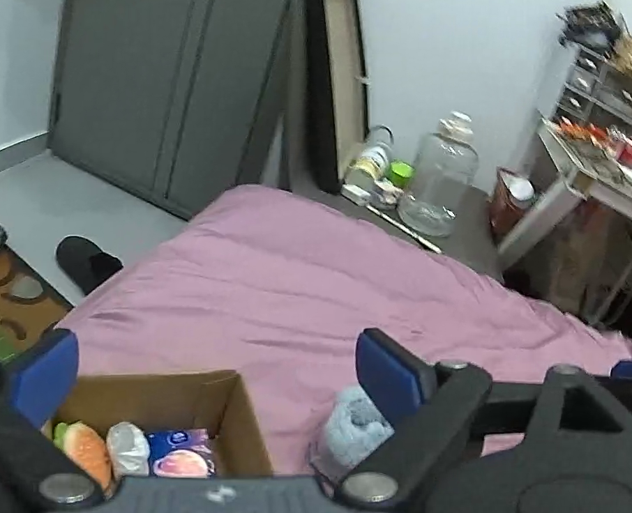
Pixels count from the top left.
(1) Need depth of the fluffy grey-blue ball from the camera. Answer in mm. If something is missing from the image, reply 'can't see it'.
Solution: Close to 464 millimeters.
(2) Find the open cardboard box. Give the pixel, then the depth in mm. If something is missing from the image, reply 'can't see it'.
Solution: <246, 410>, 382 millimeters
(3) Pixel <219, 17> vs the blue packet at <181, 452>: how much deeper into the scene is the first? Answer in mm. If something is missing from the image, reply 'can't see it'.
Solution: Roughly 885 millimeters.
(4) From the camera, how far is pixel <134, 34>? Answer in mm.
Solution: Approximately 1366 millimeters.
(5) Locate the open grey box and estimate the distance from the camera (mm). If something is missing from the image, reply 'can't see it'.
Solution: can't see it
